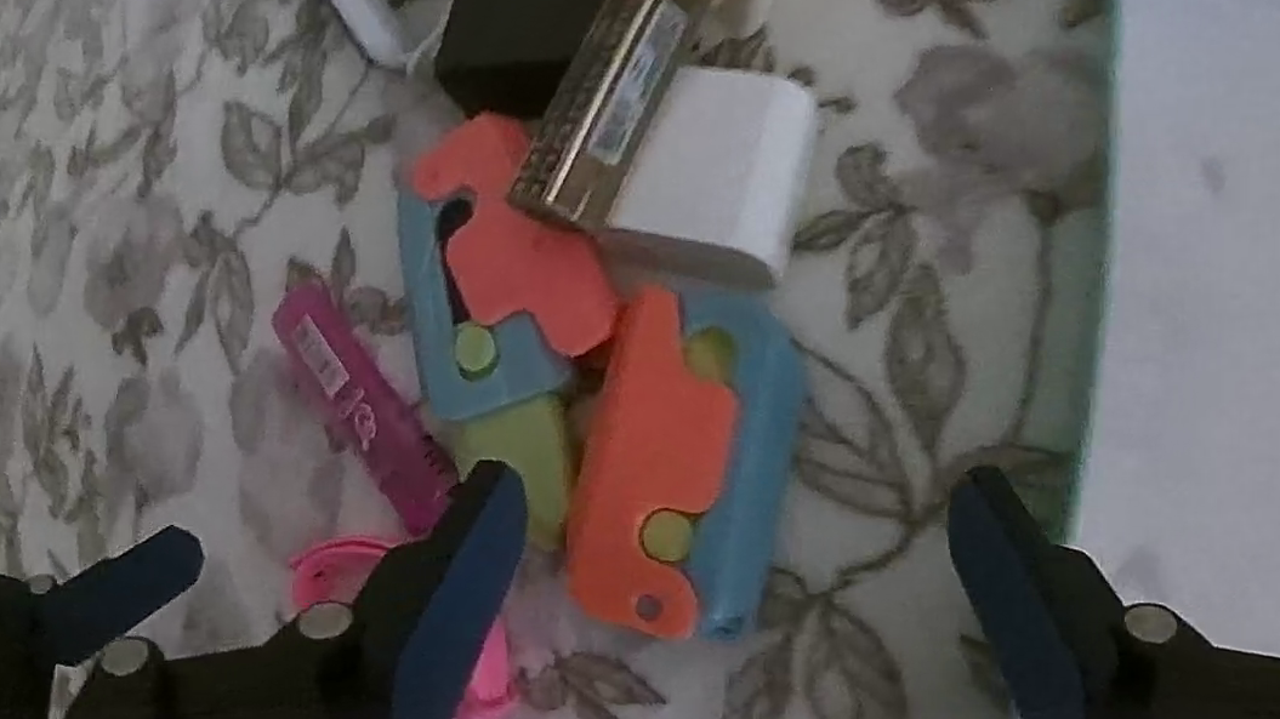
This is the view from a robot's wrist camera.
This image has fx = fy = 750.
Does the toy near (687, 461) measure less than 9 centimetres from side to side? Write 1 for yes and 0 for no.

1

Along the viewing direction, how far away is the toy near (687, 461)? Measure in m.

0.143 metres

